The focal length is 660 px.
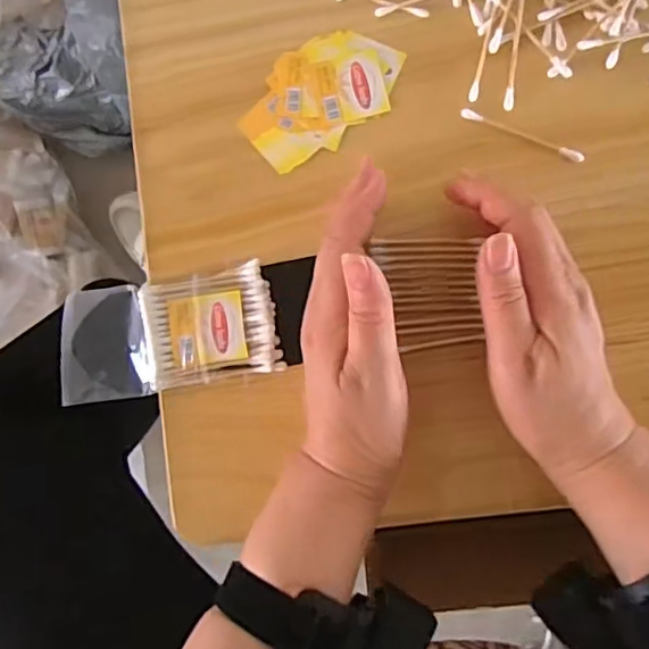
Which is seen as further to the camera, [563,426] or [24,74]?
[24,74]

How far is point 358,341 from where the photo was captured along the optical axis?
30.8cm

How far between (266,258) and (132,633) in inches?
11.67

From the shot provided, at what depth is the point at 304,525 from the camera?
0.322 metres

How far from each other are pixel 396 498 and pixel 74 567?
0.833 ft

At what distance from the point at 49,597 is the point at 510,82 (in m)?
0.461

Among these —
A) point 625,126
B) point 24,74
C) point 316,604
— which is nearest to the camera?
point 316,604

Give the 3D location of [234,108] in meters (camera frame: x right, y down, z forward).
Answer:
(-0.057, -0.136, 0.401)

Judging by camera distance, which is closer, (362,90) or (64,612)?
(362,90)

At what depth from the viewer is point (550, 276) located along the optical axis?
1.039 feet

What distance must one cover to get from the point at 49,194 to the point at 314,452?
2.211ft

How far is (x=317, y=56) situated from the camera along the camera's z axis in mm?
384

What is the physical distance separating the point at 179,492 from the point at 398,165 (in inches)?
9.18

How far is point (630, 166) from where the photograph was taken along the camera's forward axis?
38.5 centimetres

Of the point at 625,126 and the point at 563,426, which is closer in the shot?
the point at 563,426

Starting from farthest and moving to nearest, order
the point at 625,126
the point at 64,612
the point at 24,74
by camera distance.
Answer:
1. the point at 24,74
2. the point at 64,612
3. the point at 625,126

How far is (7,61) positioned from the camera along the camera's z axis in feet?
2.716

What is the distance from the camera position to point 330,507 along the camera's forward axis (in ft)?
1.062

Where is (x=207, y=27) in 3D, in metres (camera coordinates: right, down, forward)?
(-0.073, -0.186, 0.394)

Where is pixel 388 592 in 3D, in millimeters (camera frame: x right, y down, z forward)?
(31, 133, 353)

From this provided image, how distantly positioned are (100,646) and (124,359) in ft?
0.725

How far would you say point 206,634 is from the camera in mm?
313

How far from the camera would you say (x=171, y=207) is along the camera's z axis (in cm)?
39.7
